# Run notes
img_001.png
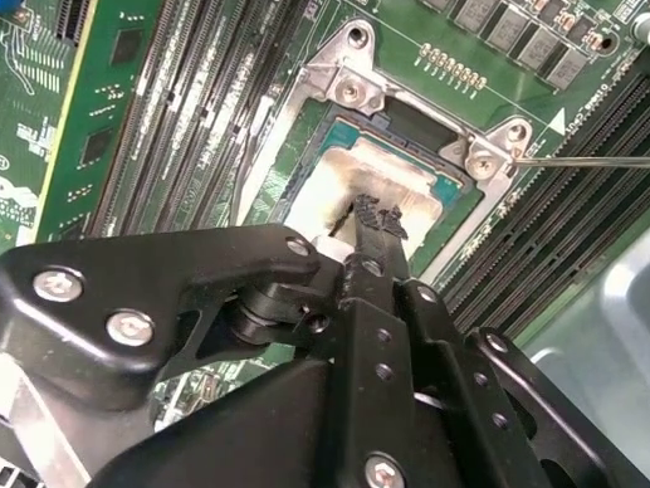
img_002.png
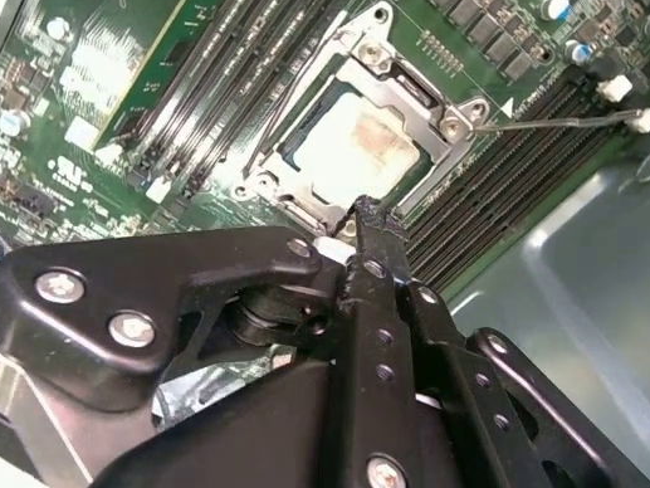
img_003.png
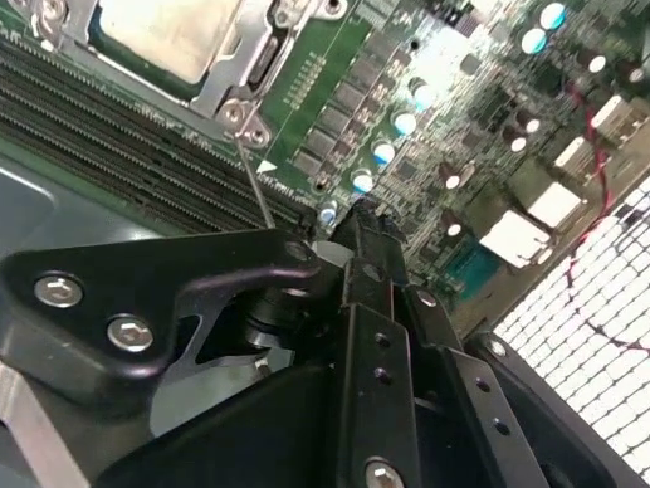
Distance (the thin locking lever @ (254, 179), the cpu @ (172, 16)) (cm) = 6.5
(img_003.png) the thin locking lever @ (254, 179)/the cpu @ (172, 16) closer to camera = cpu
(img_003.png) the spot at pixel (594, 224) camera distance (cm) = 17.8
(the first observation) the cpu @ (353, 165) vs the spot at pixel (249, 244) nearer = spot at pixel (249, 244)
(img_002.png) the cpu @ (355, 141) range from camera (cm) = 21.0
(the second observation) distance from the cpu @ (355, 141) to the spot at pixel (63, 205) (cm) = 13.7
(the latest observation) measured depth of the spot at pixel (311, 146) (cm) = 19.9
